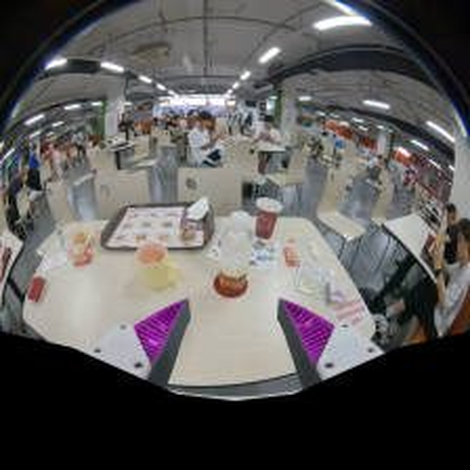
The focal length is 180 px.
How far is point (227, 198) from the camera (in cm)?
99.0
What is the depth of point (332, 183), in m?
1.383
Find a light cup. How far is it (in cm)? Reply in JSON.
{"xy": [156, 269], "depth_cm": 39.7}
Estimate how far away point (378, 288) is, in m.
1.433
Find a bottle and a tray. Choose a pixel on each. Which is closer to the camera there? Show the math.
Bottle: at (238, 246), depth: about 36.2 cm
Tray: at (208, 223), depth: about 65.0 cm
Comparison: 36.2 < 65.0
Closer: bottle
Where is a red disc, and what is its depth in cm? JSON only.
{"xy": [217, 286], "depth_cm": 46.3}
